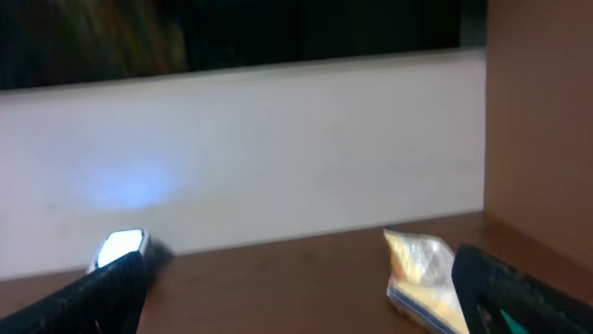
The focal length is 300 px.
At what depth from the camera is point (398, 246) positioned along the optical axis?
0.48 meters

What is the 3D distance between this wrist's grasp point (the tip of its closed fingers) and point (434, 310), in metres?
0.36

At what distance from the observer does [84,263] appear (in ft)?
2.07

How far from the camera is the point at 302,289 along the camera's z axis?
1.685 ft

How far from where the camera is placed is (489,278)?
0.08 meters

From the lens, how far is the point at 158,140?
59.3 centimetres

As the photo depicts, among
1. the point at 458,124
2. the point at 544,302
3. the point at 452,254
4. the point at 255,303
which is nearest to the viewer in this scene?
the point at 544,302

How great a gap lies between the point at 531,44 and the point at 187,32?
2.055 ft

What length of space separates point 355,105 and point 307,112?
0.10m

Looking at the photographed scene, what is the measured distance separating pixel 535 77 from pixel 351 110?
326 millimetres

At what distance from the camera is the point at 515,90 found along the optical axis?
1.877ft

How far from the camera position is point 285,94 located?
23.67 inches

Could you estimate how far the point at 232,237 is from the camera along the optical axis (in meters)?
0.66

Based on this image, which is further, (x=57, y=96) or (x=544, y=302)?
(x=57, y=96)

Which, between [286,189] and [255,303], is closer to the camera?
[255,303]

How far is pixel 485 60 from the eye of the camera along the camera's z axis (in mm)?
631

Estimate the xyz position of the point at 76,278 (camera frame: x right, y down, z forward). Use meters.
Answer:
(-0.439, 0.228, 0.601)

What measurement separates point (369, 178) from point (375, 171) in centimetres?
2.2

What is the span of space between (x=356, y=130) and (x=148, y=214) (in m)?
0.47

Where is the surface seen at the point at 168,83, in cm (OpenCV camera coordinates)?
(-24.0, -15.6, 57.2)

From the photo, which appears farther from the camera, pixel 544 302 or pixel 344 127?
pixel 344 127

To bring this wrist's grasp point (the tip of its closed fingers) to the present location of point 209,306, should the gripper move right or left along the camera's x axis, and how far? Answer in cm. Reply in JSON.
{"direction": "left", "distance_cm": 13.9}

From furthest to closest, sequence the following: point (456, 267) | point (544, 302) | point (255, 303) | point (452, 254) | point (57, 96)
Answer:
point (57, 96)
point (255, 303)
point (452, 254)
point (456, 267)
point (544, 302)

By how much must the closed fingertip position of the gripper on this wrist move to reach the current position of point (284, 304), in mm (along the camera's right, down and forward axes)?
(-14, 190, 389)

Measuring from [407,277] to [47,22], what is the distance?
0.76 m

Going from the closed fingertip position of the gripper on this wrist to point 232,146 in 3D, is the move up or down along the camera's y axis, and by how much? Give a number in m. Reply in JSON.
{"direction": "up", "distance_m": 0.074}

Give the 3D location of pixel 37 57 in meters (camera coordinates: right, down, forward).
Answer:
(-0.478, -0.201, 0.556)
